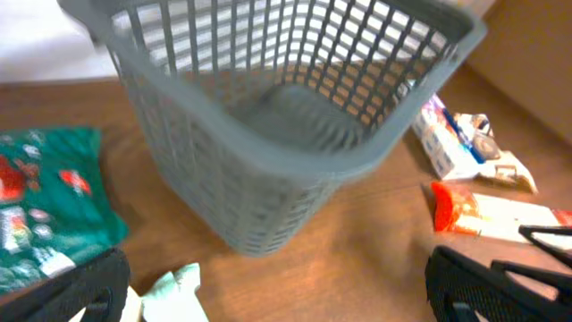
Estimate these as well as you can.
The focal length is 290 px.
<question>Looking at the image, how far left or right of the fingertips is the mint green packet in centimeters?</question>
<answer>25.5 to the left</answer>
<question>How far forward until the jaws are level with the mint green packet in centimeters? Digits only.</question>
<answer>18.9</answer>
